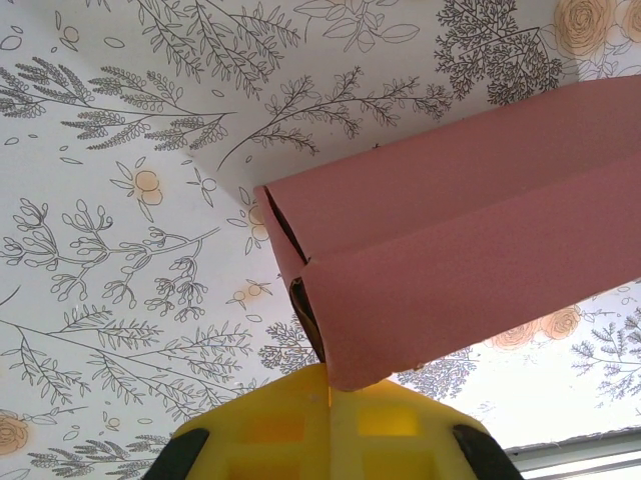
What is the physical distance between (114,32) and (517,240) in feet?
0.599

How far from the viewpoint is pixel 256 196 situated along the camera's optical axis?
0.199 m

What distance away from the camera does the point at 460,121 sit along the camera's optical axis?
0.215 m

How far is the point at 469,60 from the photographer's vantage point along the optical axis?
209mm

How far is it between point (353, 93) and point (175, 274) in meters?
0.133

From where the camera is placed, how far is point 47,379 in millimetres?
207

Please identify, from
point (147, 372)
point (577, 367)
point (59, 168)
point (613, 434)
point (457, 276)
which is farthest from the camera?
point (613, 434)

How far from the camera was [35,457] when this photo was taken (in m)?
0.219

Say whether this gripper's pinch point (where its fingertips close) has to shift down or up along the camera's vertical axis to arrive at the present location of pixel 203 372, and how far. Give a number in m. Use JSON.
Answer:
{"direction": "down", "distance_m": 0.043}

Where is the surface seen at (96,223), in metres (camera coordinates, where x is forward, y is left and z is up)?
(0.190, 0.112, 0.008)

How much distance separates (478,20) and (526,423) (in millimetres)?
293

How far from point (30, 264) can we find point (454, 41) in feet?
0.796

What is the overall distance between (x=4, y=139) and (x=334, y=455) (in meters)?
0.198

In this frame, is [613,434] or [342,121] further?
[613,434]

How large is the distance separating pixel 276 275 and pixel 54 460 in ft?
0.550

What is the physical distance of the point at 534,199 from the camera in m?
0.119

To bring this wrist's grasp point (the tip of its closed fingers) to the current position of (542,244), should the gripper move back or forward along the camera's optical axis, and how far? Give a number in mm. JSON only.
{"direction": "forward", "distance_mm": 21}

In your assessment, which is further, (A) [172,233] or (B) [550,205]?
(A) [172,233]

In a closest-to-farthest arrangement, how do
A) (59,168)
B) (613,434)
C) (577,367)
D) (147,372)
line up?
(59,168)
(147,372)
(577,367)
(613,434)

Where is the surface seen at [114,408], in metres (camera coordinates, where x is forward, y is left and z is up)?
(0.222, 0.120, -0.096)

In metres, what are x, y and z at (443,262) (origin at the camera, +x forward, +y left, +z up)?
(0.111, -0.034, -0.006)

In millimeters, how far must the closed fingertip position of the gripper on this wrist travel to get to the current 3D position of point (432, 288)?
38

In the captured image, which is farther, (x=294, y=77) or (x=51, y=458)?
(x=51, y=458)

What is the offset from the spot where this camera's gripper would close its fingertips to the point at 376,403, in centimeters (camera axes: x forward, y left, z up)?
(-2.1, -0.8, 0.4)

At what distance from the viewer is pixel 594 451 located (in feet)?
1.113

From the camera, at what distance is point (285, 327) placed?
23.1 centimetres

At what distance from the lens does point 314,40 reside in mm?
189
